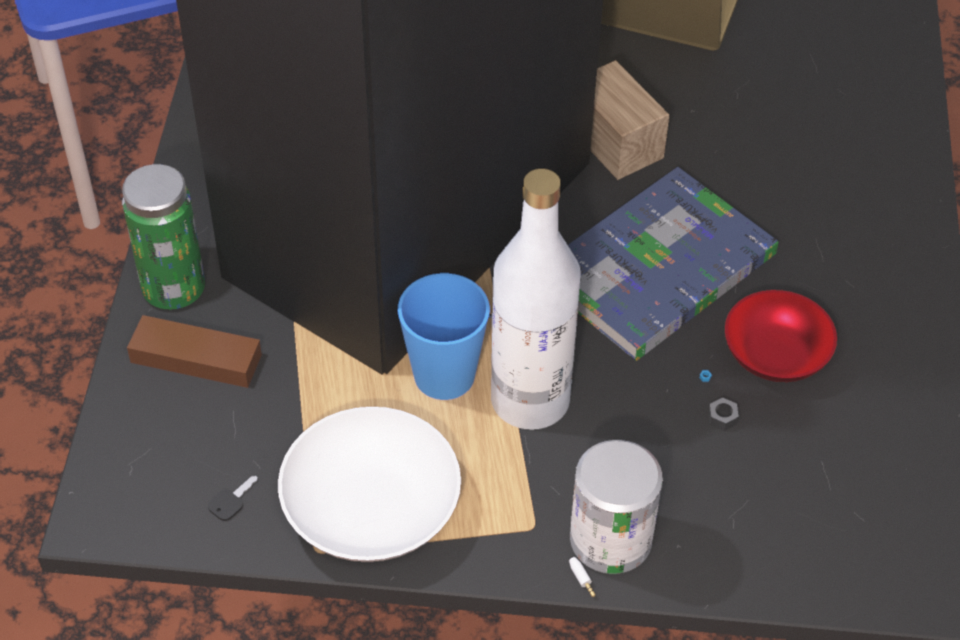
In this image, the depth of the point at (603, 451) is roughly 1.5 metres.
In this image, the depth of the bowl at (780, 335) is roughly 1.7 metres.
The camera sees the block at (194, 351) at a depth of 1.7 metres.
